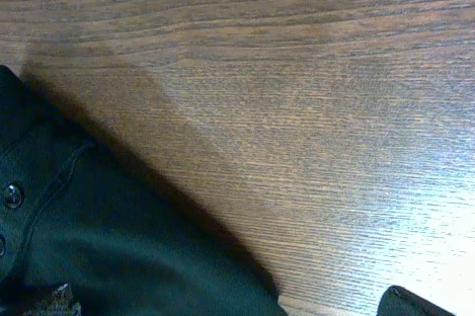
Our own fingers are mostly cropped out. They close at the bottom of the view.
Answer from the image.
fingertip-to-black garment at pixel (34, 219) lateral offset = left: 4 inches
